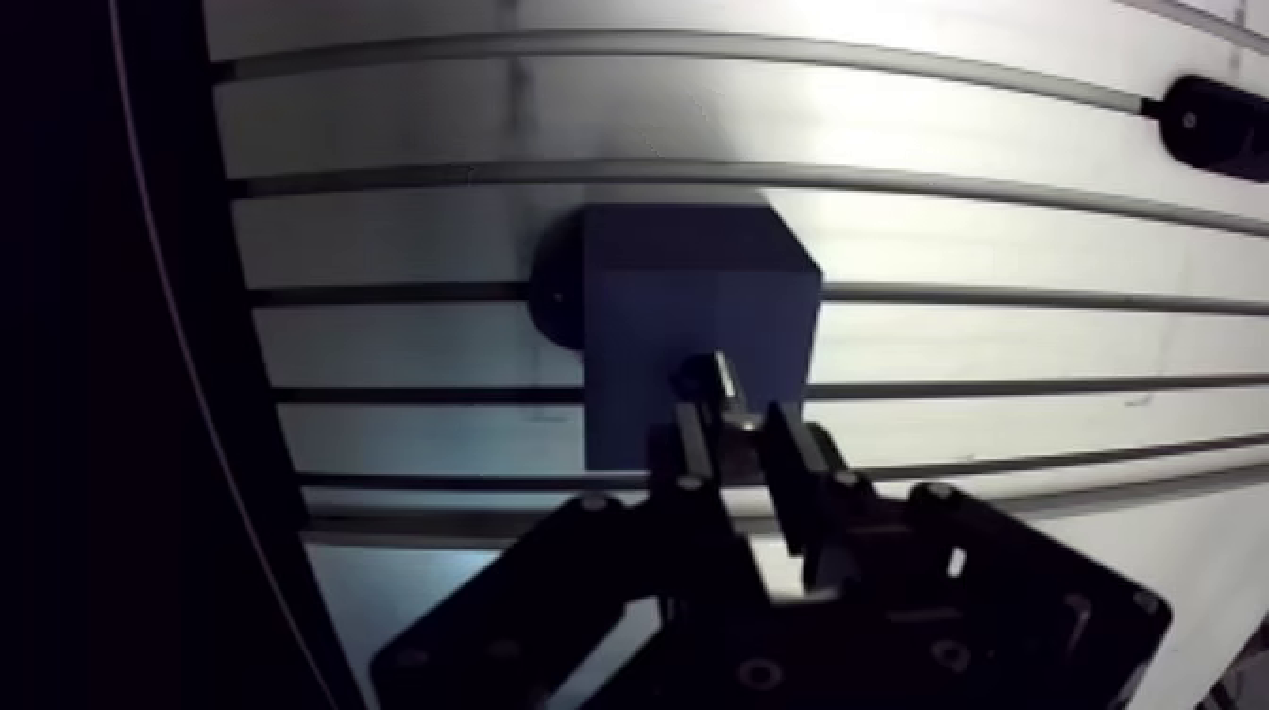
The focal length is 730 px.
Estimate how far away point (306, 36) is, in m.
0.239
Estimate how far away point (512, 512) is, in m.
0.354
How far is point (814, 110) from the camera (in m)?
0.260
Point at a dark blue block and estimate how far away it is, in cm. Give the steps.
Position in the image: (703, 280)
Opposite edges: (584, 337), (812, 334)
Size in pixels = √((812 - 584)² + (337 - 334)²) = 228 px
Real size ≈ 7.3 cm
Distance = focal length · real size / size in pixels = 730 · 7.3 / 228 = 23.4 cm
